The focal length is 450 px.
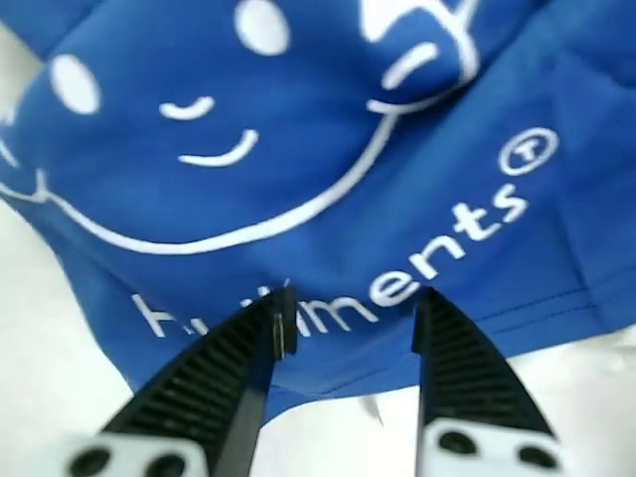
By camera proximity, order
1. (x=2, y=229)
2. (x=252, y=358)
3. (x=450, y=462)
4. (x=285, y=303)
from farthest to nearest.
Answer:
(x=2, y=229) → (x=285, y=303) → (x=252, y=358) → (x=450, y=462)

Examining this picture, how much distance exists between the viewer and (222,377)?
94 mm

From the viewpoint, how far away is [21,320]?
20.0 cm

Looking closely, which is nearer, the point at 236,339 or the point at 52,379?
the point at 236,339

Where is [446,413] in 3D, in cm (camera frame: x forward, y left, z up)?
(8.3, -2.4, -3.2)

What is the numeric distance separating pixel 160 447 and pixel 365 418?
0.15m

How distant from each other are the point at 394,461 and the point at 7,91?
23.0cm

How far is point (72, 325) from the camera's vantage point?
7.88 inches

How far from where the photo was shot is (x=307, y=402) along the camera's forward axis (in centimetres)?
20.5

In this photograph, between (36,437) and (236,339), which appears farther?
(36,437)

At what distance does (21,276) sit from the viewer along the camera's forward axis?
19.4cm

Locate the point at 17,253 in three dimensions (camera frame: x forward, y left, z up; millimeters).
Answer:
(191, 127, -6)

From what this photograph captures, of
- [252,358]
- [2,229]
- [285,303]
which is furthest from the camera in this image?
[2,229]

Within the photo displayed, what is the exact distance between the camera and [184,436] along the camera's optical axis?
3.13 inches

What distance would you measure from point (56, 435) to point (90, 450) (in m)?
0.18

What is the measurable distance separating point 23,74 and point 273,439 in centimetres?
18.8

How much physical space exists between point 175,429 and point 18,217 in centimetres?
15.0

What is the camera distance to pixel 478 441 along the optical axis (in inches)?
2.93

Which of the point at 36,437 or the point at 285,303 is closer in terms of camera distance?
the point at 285,303

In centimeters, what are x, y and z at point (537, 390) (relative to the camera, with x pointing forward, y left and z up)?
(20.6, -10.0, -6.9)

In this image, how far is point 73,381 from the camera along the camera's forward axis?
0.683ft

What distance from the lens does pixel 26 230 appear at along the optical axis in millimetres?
187
